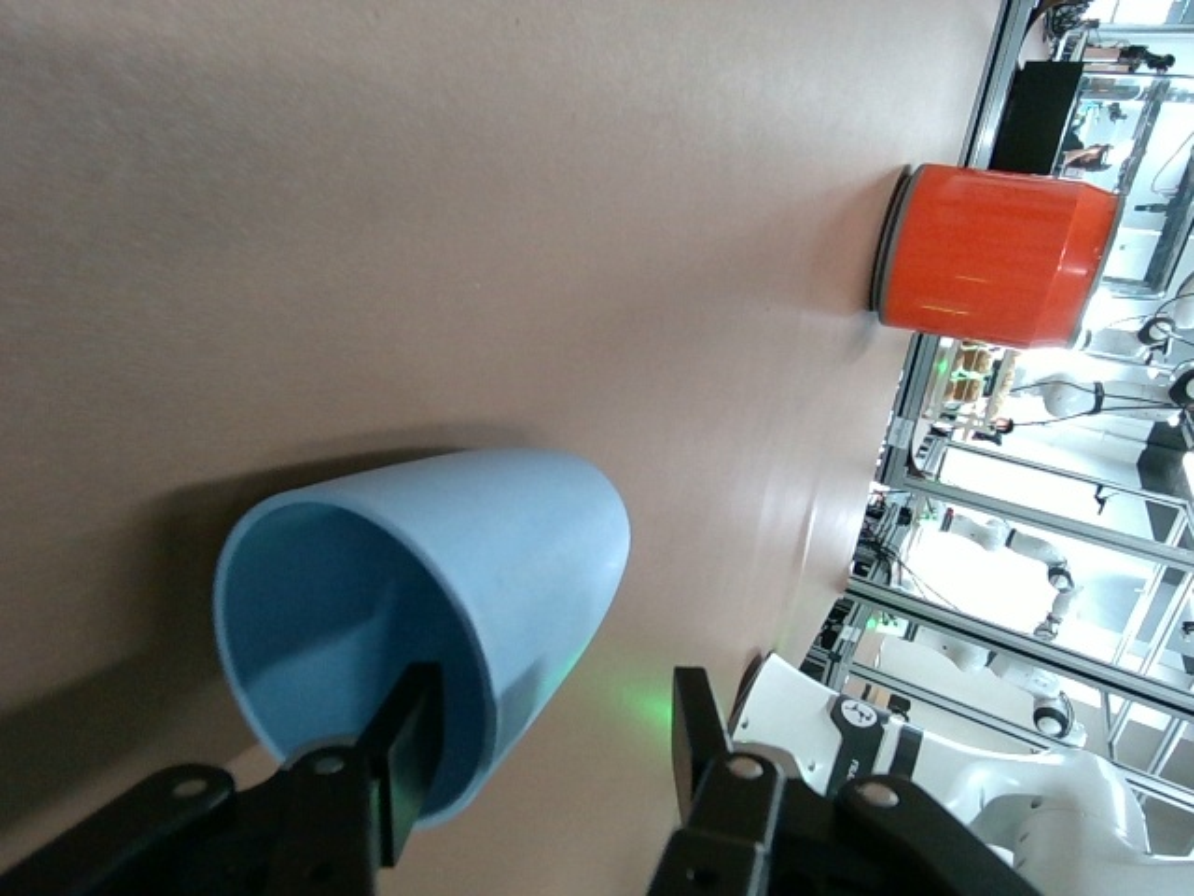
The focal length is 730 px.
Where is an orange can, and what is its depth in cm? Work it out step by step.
Position in the image: (993, 256)
Edges: (981, 340), (1008, 174)
Apparent size = √((1008 - 981)² + (340 - 174)²) = 168 px
Physical size ≈ 16.8 cm
Distance = focal length × physical size / apparent size = 730 × 16.8 / 168 = 73.0 cm
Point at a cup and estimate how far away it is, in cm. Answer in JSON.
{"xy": [471, 560], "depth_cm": 14.3}
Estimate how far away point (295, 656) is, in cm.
17.4
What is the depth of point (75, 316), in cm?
12.6
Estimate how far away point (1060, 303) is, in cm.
71.4
